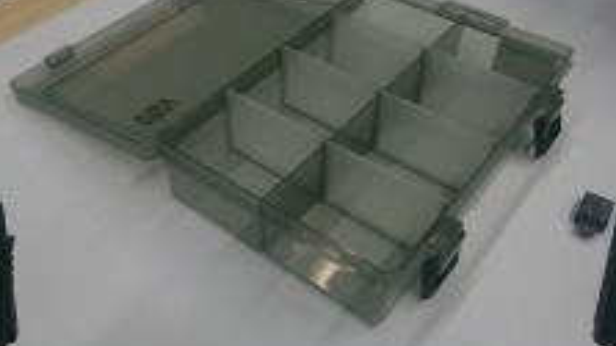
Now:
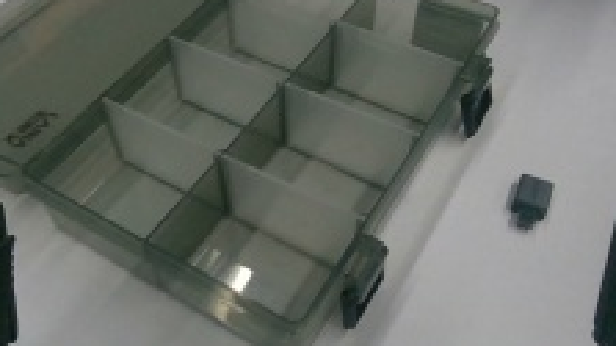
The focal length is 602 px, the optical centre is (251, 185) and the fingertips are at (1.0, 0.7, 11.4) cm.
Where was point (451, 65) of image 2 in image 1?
[528, 89]
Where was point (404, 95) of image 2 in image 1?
[483, 115]
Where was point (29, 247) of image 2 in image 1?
[144, 210]
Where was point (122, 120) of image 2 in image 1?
[240, 108]
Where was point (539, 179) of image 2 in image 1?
[601, 198]
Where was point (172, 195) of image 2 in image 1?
[273, 178]
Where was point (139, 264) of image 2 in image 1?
[249, 225]
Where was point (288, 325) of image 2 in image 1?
[382, 275]
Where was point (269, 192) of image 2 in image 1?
[365, 175]
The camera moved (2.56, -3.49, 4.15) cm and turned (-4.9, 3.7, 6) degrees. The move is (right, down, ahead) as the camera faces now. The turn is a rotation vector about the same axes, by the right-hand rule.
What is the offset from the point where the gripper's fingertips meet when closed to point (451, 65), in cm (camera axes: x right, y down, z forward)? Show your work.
Same point in image 1: (528, 89)
Lens distortion: small
With the camera's turn undone = (528, 89) rotated by (4.9, -3.7, -6) degrees = (473, 12)
Disparity in y = 12 − 65 = -53 px
Pixels from centre = 12 − 185 = -173 px
Depth = (focal length × move down − pixels from centre × move ahead) / disparity = (602 × (-3.49) − (-173) × 4.15) / (-53) = (-2100.98 − (-717.95)) / (-53) = -1383.03 / (-53) = 26.1 cm
Right of the camera = (x − centre x) × depth / focal length = (451 − 251) × 26.1 / 602 = 8.7 cm
Down from the camera = (y − centre y) × depth / focal length = (65 − 185) × 26.1 / 602 = -5.2 cm
From the fingertips = (right, down, depth) − fingertips = (8.7, -5.2, 26.1) − (1.0, 0.7, 11.4) = (7.7, -5.9, 14.7) cm
Between the fingers? no
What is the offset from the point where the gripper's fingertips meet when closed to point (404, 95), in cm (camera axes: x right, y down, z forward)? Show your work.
Same point in image 1: (483, 115)
Lens distortion: small
With the camera's turn undone = (483, 115) rotated by (4.9, -3.7, -6) degrees = (431, 43)
Disparity in y = 43 − 95 = -52 px
Pixels from centre = 43 − 185 = -142 px
Depth = (focal length × move down − pixels from centre × move ahead) / disparity = (602 × (-3.49) − (-142) × 4.15) / (-52) = (-2100.98 − (-589.3)) / (-52) = -1511.68 / (-52) = 29.1 cm
Right of the camera = (x − centre x) × depth / focal length = (404 − 251) × 29.1 / 602 = 7.4 cm
Down from the camera = (y − centre y) × depth / focal length = (95 − 185) × 29.1 / 602 = -4.4 cm
From the fingertips = (right, down, depth) − fingertips = (7.4, -4.4, 29.1) − (1.0, 0.7, 11.4) = (6.4, -5.1, 17.7) cm
Between the fingers? no
